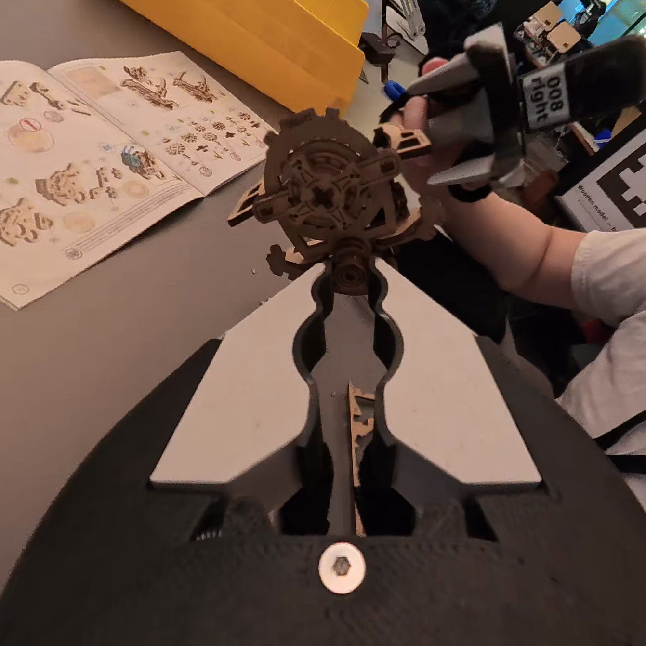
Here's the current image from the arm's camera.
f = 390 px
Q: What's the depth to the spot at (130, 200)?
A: 26 cm.
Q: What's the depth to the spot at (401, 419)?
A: 7 cm.
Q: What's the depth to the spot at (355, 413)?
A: 27 cm.
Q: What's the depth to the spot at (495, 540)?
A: 6 cm.
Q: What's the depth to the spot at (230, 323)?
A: 26 cm.
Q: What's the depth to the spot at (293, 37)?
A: 38 cm.
